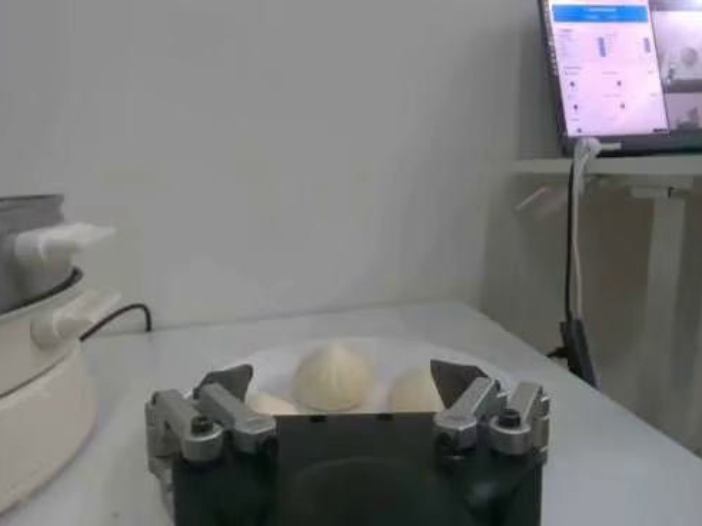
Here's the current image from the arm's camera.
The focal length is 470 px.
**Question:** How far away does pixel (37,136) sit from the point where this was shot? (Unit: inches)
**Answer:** 24.3

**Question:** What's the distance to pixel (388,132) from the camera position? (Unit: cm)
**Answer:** 72.3

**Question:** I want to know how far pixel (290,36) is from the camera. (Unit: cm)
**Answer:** 66.6

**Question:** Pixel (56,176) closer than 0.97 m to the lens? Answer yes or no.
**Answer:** Yes.

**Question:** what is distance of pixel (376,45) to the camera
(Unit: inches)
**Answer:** 27.4

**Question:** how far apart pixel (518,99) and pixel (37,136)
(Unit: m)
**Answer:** 0.711

